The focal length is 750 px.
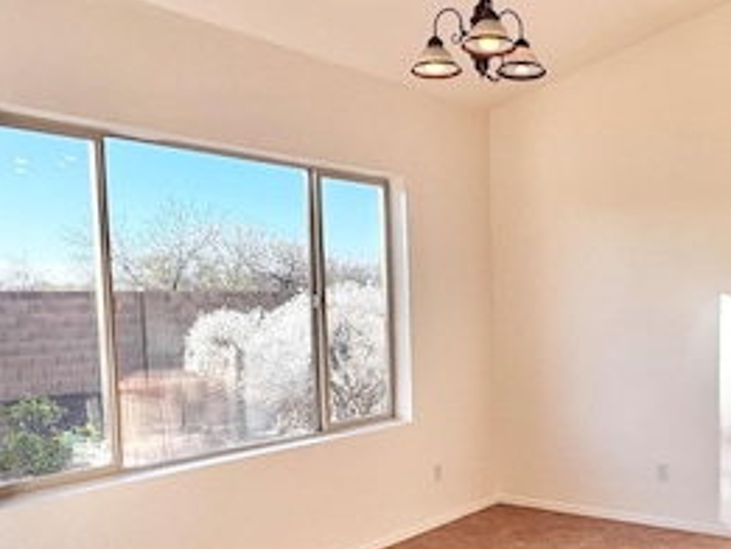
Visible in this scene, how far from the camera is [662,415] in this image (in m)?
4.56

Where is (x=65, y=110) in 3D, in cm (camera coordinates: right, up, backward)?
(-116, 63, -339)

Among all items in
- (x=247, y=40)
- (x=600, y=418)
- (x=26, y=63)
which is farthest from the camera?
(x=600, y=418)

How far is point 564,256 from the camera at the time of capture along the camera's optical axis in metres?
5.10

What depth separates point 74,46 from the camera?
3.42 m

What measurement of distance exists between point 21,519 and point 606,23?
389 centimetres

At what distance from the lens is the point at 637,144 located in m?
4.77

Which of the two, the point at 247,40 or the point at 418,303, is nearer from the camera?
the point at 247,40

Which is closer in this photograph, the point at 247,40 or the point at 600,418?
the point at 247,40

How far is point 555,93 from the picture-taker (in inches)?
204

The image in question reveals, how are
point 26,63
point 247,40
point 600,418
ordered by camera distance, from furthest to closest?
point 600,418
point 247,40
point 26,63

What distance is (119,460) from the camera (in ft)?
11.6

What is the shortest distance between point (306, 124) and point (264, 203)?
0.49 meters

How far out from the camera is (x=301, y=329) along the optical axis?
4.34m

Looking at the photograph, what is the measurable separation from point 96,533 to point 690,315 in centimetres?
348

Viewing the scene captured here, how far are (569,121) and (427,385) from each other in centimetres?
203

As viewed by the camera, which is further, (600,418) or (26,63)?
(600,418)

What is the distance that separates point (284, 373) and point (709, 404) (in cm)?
258

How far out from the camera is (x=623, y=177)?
15.8 feet

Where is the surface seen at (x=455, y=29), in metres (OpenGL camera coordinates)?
(0.53, 1.30, -4.22)

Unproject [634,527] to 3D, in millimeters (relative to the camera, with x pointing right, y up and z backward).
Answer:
(1772, -1664, -4547)

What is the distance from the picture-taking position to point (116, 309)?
357 centimetres

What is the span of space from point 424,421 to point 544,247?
149 centimetres
